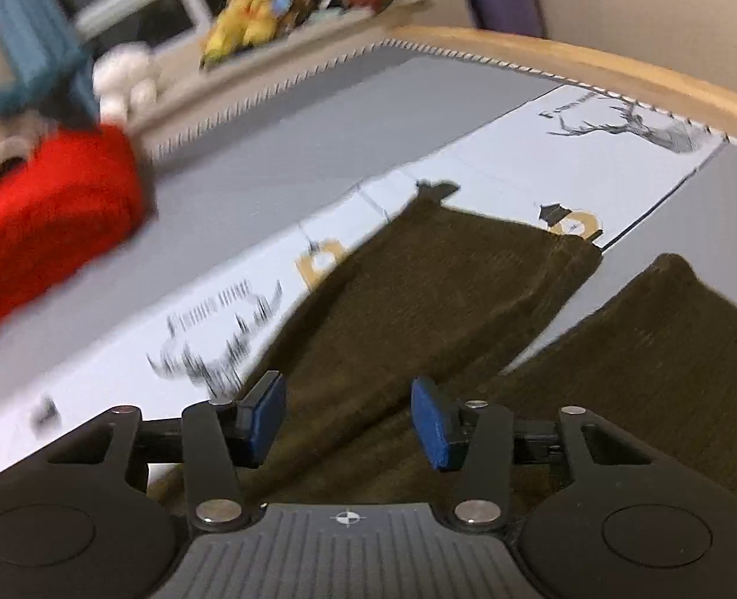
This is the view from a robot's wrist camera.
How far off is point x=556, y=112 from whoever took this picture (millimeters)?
597 mm, roughly.

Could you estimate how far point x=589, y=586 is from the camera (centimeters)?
4 cm.

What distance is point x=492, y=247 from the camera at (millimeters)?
Around 433 mm.

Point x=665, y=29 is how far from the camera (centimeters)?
Approximately 72 cm.

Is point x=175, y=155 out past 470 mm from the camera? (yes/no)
Yes

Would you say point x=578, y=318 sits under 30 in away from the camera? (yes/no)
Yes

